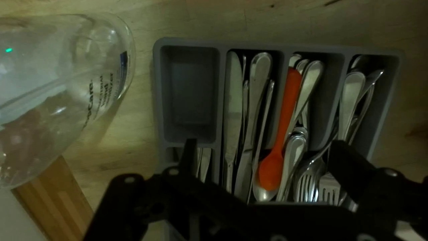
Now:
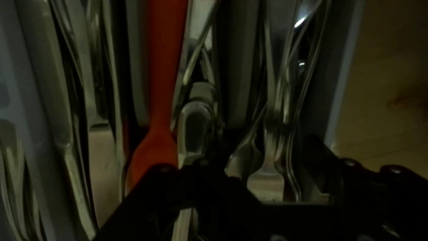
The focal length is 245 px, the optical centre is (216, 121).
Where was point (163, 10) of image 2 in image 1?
[289, 97]
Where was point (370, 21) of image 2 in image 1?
[396, 90]
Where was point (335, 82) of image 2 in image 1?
[374, 131]
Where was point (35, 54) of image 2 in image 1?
[227, 117]
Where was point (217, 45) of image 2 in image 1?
[309, 110]
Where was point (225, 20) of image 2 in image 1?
[315, 96]
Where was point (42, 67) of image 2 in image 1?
[229, 123]
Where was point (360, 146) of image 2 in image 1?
[386, 159]
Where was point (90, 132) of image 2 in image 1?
[243, 153]
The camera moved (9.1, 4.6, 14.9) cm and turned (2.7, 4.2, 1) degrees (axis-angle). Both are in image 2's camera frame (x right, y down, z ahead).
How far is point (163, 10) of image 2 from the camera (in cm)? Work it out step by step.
In image 1: (289, 97)
Lens distortion: small
Without the rotation = (289, 97) rotated by (-2.7, -4.2, -1) degrees = (269, 108)
Parallax in x = 269 - 163 = 106 px
Pixels from centre = 269 - 216 = 53 px
Depth = (focal length * move right - pixels from centre * move ahead) / parallax = (245 * 9.1 - 53 * 14.9) / 106 = (2229.5 - 789.7) / 106 = 1439.8 / 106 = 13.6 cm
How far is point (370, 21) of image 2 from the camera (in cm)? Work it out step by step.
In image 1: (396, 90)
Lens distortion: small
Without the rotation = (396, 90) rotated by (-2.7, -4.2, -1) degrees = (368, 100)
Parallax in y = 100 - 21 = 79 px
Pixels from centre = 100 - 121 = -21 px
Depth = (focal length * move down - pixels from centre * move ahead) / parallax = (245 * 4.6 - (-21) * 14.9) / 79 = (1127 - (-312.9)) / 79 = 1439.9 / 79 = 18.2 cm
